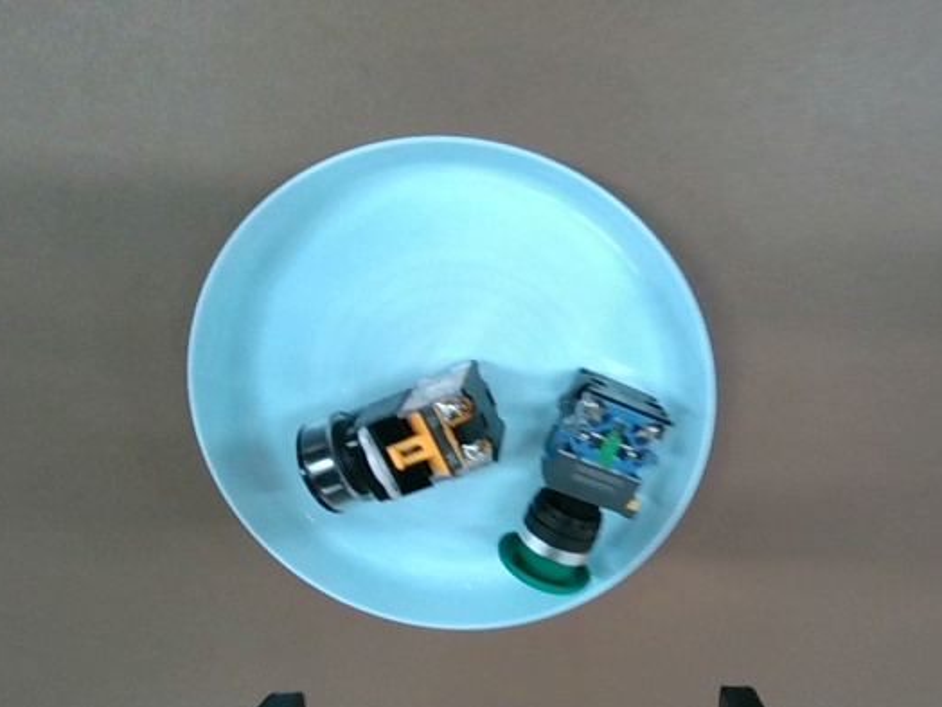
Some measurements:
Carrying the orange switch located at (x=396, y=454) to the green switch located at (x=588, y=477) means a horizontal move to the right in the frame.
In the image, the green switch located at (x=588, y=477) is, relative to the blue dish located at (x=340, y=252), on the right.
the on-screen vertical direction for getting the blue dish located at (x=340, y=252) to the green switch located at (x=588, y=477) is down
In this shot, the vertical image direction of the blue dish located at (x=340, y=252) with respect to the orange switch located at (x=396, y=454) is up.
